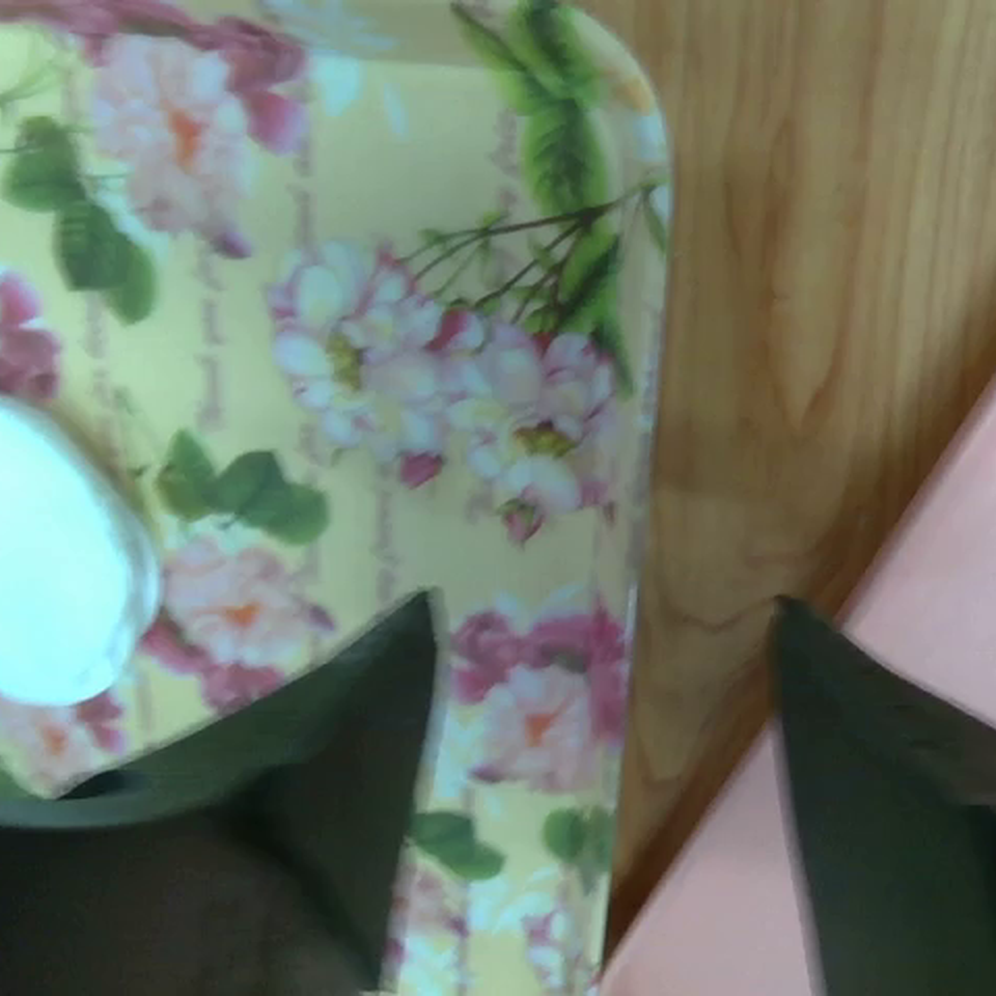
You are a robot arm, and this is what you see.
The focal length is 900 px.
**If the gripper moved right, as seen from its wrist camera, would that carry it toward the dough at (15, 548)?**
No

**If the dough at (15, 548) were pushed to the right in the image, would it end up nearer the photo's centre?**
Yes

